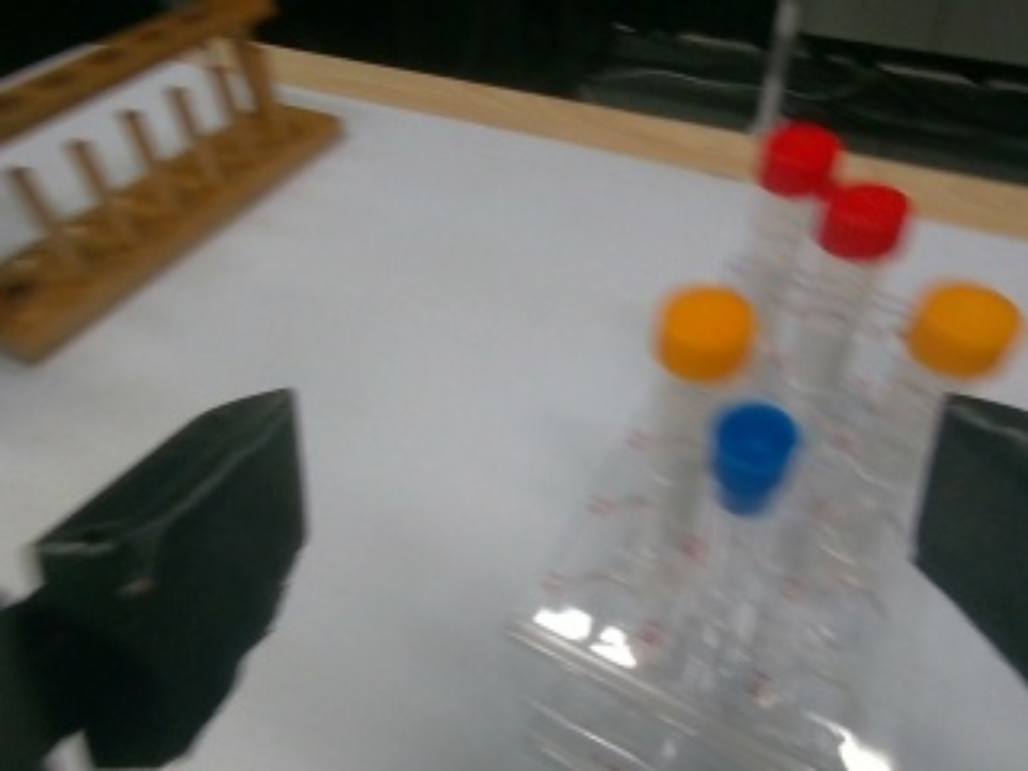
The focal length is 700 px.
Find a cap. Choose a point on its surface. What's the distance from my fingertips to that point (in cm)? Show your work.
Where the fingertips would meet: at (593, 425), depth ≈ 11.2 cm
Cap: at (968, 319), depth ≈ 14.3 cm
Forward = object depth − fingertip depth = 14.3 − 11.2 = 3.1 cm
Right of the fingertips ≈ 8.0 cm
Down from the fingertips ≈ -2.0 cm
Straight-line distance = √(forward² + right² + down²) = √(3.1² + 8.0² + (-2.0)²) = 8.8 cm
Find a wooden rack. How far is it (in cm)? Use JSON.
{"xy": [27, 300], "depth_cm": 33.1}
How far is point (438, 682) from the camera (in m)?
0.215
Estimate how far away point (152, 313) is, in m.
0.345
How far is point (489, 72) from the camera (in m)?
1.591
